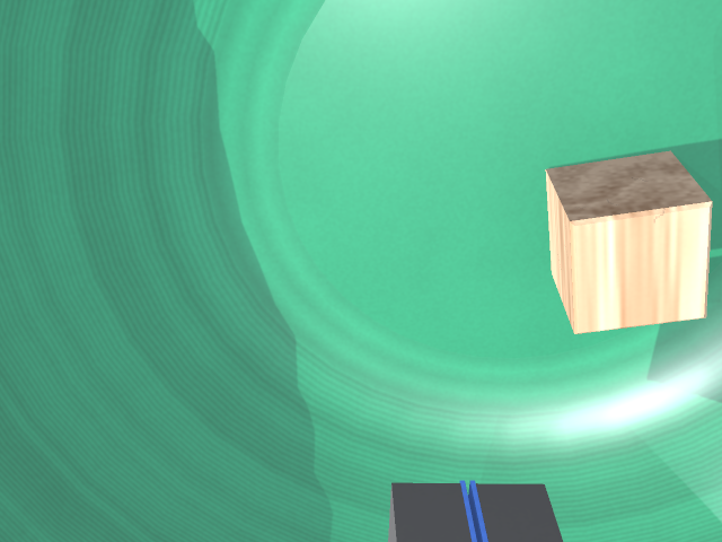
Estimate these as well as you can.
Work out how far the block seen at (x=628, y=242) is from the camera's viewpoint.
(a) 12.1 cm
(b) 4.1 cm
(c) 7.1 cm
(a) 12.1 cm
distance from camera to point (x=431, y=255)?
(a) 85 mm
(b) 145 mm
(b) 145 mm
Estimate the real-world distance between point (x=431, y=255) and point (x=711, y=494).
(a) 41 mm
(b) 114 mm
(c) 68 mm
(c) 68 mm
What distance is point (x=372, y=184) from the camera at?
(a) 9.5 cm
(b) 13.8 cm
(b) 13.8 cm
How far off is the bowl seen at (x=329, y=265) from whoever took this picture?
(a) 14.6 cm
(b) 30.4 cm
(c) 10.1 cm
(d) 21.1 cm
(a) 14.6 cm
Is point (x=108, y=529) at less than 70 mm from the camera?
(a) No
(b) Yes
(a) No
